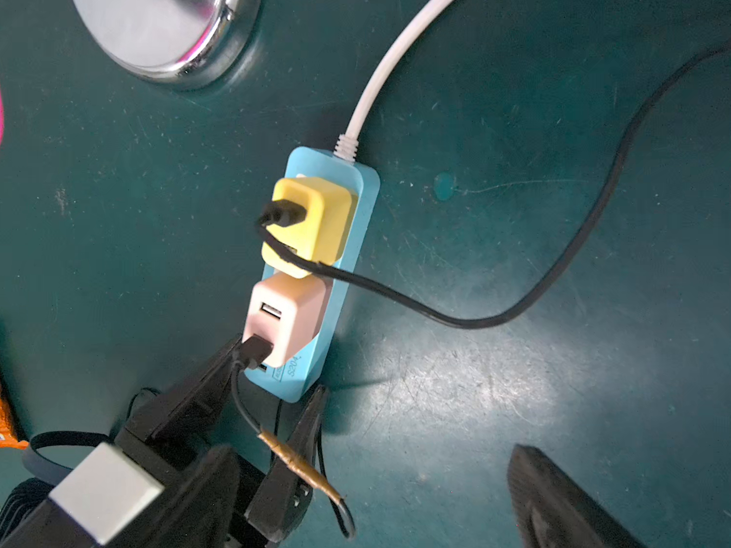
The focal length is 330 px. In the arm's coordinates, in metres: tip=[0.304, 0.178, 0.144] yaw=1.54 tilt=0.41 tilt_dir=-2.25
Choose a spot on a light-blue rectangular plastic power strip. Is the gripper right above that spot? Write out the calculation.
Light-blue rectangular plastic power strip: at (288, 379)
Where the gripper would land: (430, 319)
Offset right in the image ~ -0.094 m
Offset up in the image ~ -0.045 m
Image right, in the arm's axes = (cos(yaw), sin(yaw)) = (cos(1.54), sin(1.54)) = (0.031, 1.000)
Image up, in the arm's axes = (-sin(yaw), cos(yaw)) = (-1.000, 0.031)
Move = offset right * image right + offset up * image up = -0.094 * (0.031, 1.000) + (-0.045) * (-1.000, 0.031) = (0.042, -0.095) m
Target = tip + move = (0.304, 0.178) + (0.042, -0.095) = (0.346, 0.083) m
Distance to move = sqrt(0.042**2 + (-0.095)**2) = 0.104 m
Lined up (within 0.02 m)? 0.104 >= 0.02, so no
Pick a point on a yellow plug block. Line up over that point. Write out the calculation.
Yellow plug block: at (314, 237)
Where the gripper would land: (430, 319)
Offset right in the image ~ -0.048 m
Offset up in the image ~ 0.056 m
Image right, in the arm's axes = (cos(yaw), sin(yaw)) = (cos(1.54), sin(1.54)) = (0.031, 1.000)
Image up, in the arm's axes = (-sin(yaw), cos(yaw)) = (-1.000, 0.031)
Move = offset right * image right + offset up * image up = -0.048 * (0.031, 1.000) + 0.056 * (-1.000, 0.031) = (-0.057, -0.046) m
Target = tip + move = (0.304, 0.178) + (-0.057, -0.046) = (0.247, 0.132) m
Distance to move = sqrt((-0.057)**2 + (-0.046)**2) = 0.073 m
Lined up before moving (within 0.02 m)? 0.073 >= 0.02, so no
